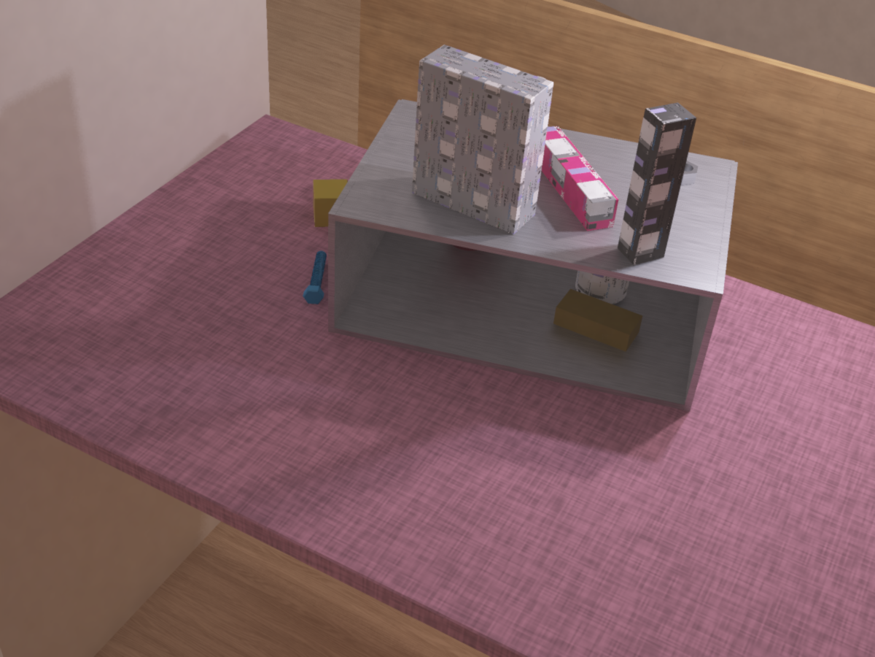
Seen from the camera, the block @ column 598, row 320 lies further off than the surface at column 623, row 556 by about 26 cm.
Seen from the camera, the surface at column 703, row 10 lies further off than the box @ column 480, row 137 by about 285 cm.
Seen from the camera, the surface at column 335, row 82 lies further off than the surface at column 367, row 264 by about 226 cm.
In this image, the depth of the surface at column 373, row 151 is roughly 155 cm.
